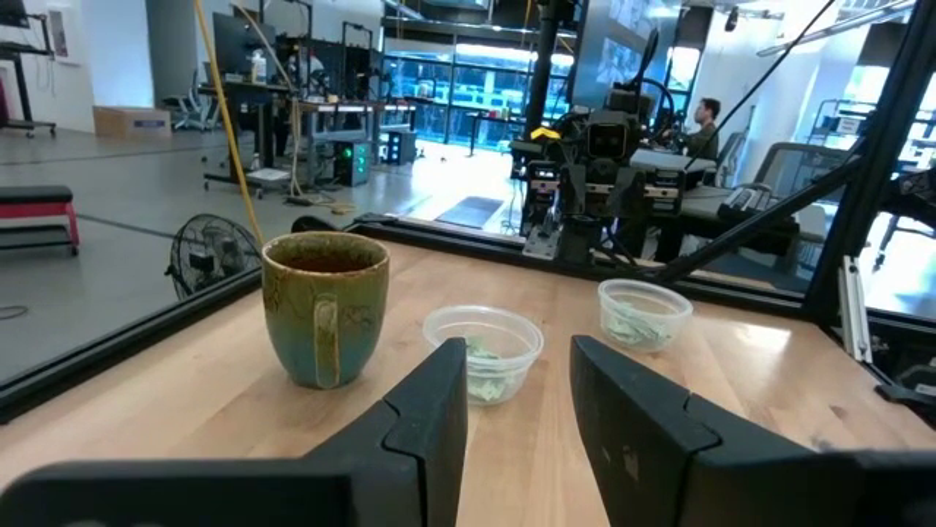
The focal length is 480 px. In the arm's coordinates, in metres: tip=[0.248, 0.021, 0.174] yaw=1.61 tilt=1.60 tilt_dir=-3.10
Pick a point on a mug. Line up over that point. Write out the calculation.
Mug: at (329, 314)
Spot straight below the gripper: below the picture
Error right in the picture ≈ -0.102 m
Error up in the picture ≈ 0.217 m
Picture right, in the arm's axes = (cos(yaw), sin(yaw)) = (cos(1.61), sin(1.61)) = (-0.039, 0.999)
Picture up, in the arm's axes = (-sin(yaw), cos(yaw)) = (-0.999, -0.039)
Move = error right × picture right + error up × picture up = -0.102 × (-0.039, 0.999) + 0.217 × (-0.999, -0.039) = (-0.213, -0.110) m
Goal = tip + move = (0.248, 0.021) + (-0.213, -0.110) = (0.035, -0.089) m
Distance to move = √((-0.213)² + (-0.110)²) = 0.240 m
Lined up already (within 0.02 m)? 0.240 ≥ 0.02, so no
